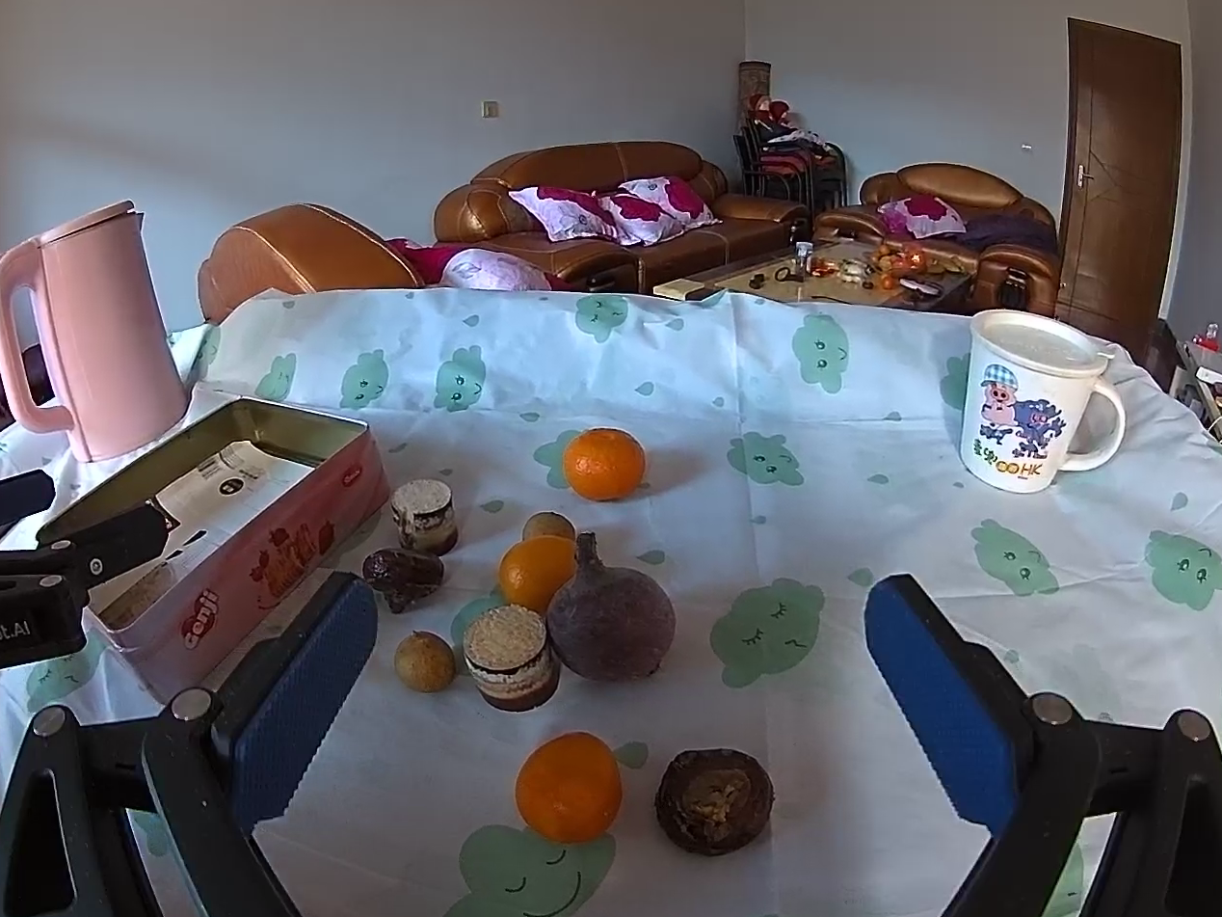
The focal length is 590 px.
Compare the cartoon mug at (1037, 372) with the dark purple fruit at (609, 620): which one is closer to the camera?
=> The dark purple fruit.
Could you tell me the width of the dark purple fruit at (609, 620) in centimeters?
=> 4.7 centimeters.
Please give distance of the dark purple fruit at (609, 620) from the cartoon mug at (1037, 372). (in centimeters)
=> 27.2 centimeters.
